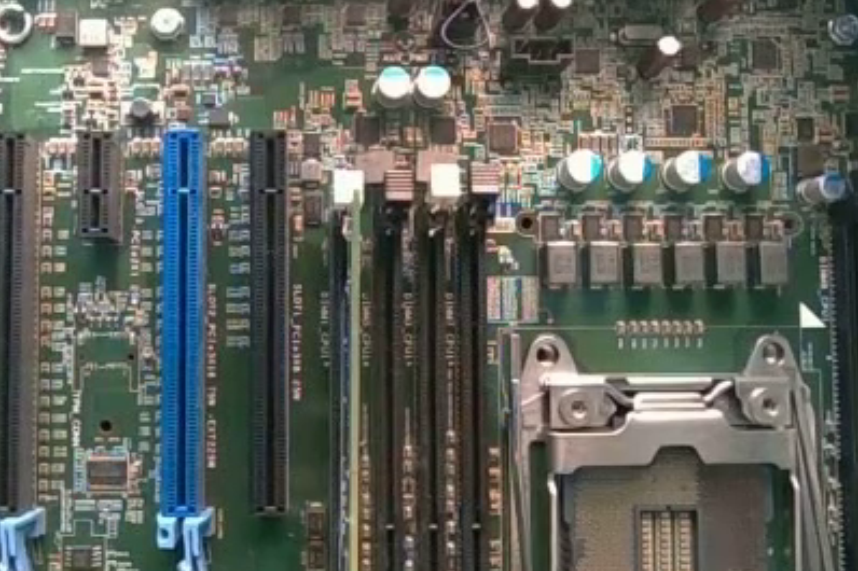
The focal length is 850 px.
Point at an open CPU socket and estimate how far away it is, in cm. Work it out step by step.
Position in the image: (671, 531)
Edges: (511, 549), (833, 549)
Size in the image = 833 - 511 = 322 px
True size ~ 7.8 cm
Distance = focal length * true size / size in the image = 850 * 7.8 / 322 = 20.6 cm
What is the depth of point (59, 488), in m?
0.204
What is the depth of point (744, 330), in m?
0.208
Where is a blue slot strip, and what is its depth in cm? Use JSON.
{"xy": [182, 337], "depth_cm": 20.0}
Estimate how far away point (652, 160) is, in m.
0.211
